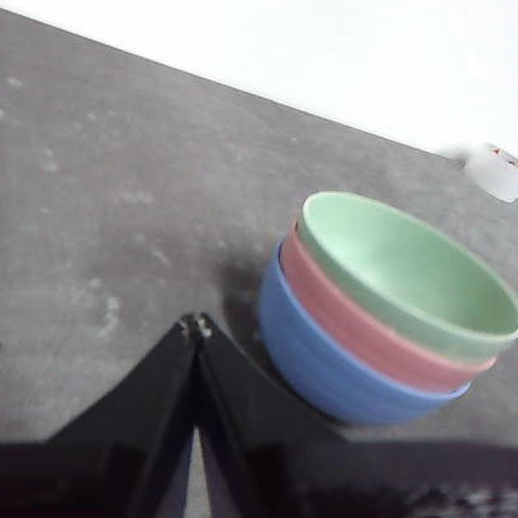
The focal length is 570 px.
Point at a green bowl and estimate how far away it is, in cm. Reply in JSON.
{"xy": [418, 280], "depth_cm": 43.0}
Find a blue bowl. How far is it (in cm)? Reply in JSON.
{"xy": [334, 380], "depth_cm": 33.4}
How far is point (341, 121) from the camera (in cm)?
99.1
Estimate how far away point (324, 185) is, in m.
0.731
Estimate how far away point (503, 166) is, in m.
1.030
